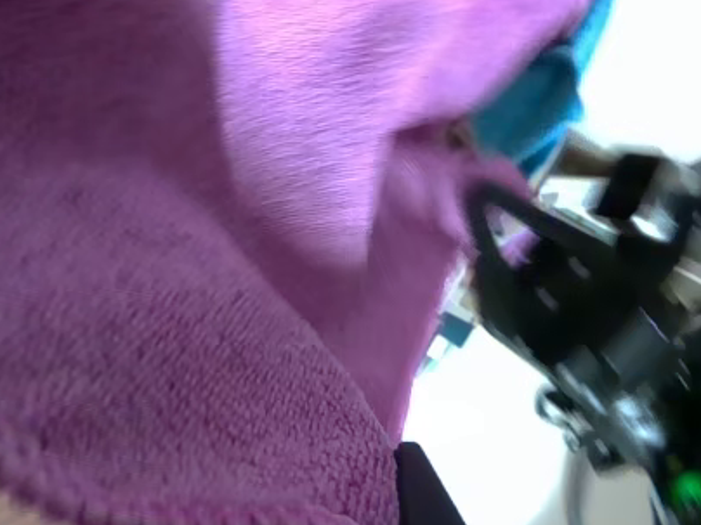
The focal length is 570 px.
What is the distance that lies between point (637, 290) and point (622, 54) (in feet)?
2.448

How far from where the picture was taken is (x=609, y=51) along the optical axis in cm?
85.9

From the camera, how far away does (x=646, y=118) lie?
1.051 metres

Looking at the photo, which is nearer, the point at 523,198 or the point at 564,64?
the point at 523,198

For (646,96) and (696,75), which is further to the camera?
(646,96)

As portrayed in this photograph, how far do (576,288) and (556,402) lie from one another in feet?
0.238

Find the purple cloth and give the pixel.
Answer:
(132,252)

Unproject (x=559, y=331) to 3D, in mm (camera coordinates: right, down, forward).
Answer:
(96, 32, 254)

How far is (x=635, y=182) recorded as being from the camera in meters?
0.288

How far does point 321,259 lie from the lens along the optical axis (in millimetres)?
175

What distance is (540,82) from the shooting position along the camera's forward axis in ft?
1.415

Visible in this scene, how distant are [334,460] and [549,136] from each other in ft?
1.421

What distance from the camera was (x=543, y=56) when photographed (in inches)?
16.91

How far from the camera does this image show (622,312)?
0.249m

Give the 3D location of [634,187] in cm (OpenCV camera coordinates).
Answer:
(14.9, -3.9, 28.8)

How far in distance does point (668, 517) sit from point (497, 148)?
0.965 ft

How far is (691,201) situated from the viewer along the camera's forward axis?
0.906 feet

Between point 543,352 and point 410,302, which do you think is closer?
point 410,302
